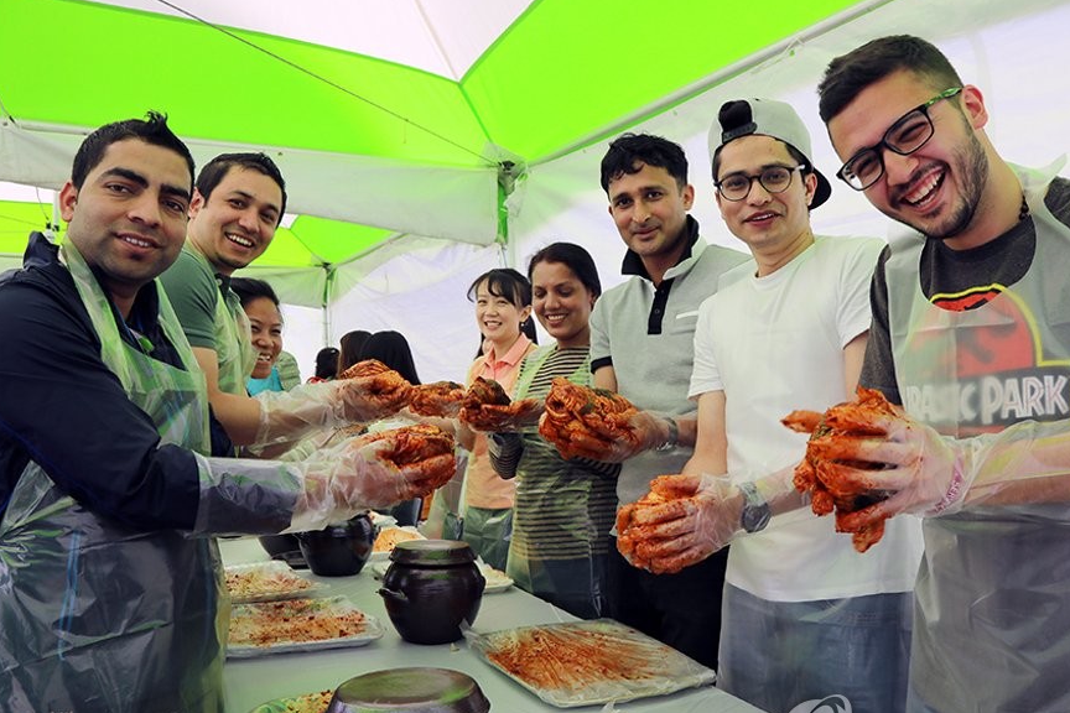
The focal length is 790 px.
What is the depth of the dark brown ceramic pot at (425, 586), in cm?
222.3
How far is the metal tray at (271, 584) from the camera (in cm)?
303.1
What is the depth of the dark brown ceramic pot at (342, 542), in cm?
317.0
